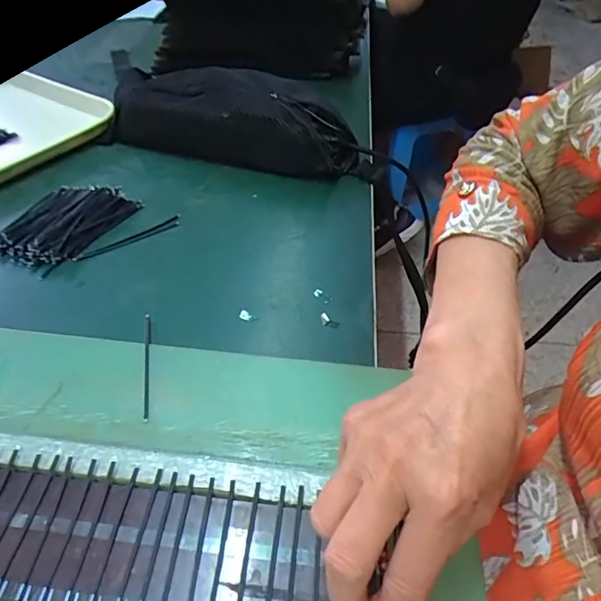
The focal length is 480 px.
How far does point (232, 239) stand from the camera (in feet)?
1.41

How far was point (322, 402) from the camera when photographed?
31.1 cm

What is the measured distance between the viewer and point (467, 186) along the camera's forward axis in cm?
32.5

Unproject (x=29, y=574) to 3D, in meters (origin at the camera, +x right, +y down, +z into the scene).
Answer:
(-0.135, 0.136, 0.238)

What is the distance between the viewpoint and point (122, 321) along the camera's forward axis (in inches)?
13.86

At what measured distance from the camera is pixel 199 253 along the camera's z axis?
0.42m

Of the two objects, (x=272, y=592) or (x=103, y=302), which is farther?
(x=103, y=302)

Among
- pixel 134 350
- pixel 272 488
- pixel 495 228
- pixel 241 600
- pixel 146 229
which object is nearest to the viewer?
pixel 241 600

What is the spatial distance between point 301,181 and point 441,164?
42.99 inches

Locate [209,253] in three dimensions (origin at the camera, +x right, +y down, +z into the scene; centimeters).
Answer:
(-7.9, -4.1, 41.6)

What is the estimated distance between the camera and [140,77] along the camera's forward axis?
1.698ft

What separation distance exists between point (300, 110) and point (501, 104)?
0.95 m

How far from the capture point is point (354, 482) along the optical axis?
210 mm

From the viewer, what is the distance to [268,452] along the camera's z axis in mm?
287

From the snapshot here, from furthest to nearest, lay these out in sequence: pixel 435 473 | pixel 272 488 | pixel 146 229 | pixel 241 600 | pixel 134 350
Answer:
pixel 146 229, pixel 134 350, pixel 272 488, pixel 241 600, pixel 435 473

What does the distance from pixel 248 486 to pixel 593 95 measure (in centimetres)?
30.6

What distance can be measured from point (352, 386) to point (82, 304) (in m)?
0.21

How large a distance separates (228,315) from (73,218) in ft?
0.59

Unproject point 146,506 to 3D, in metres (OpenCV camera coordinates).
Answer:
(-0.085, 0.113, 0.263)

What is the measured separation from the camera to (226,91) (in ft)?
1.66

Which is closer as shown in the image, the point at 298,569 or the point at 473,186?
the point at 298,569

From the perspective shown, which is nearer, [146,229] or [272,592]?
[272,592]

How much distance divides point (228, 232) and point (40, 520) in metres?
0.26
